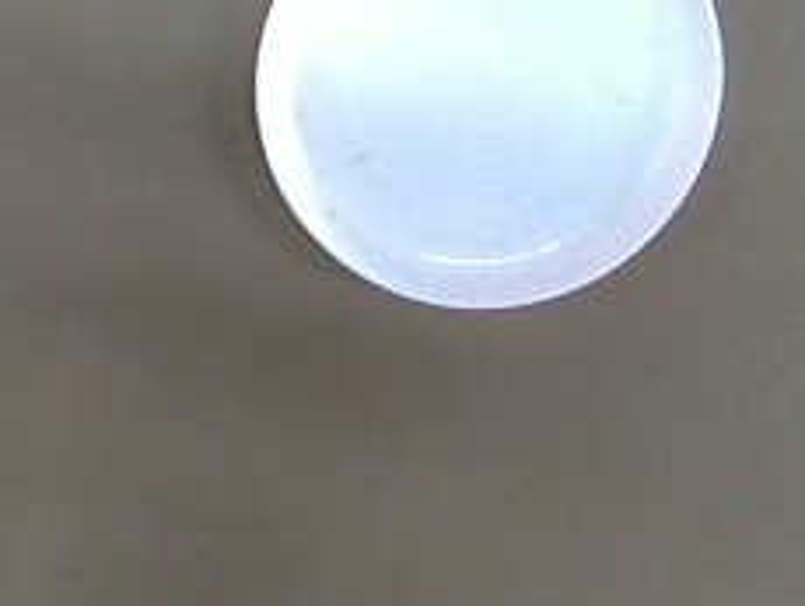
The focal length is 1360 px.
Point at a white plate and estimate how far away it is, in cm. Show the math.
Pixel: (491, 40)
Opposite edges: (257, 80), (722, 80)
Size in the image = 722 - 257 = 465 px
True size ~ 18.7 cm
Distance from the camera = focal length * true size / size in the image = 1360 * 18.7 / 465 = 54.7 cm
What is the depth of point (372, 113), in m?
0.562
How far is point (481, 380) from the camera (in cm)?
59.8
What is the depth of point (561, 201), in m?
0.570
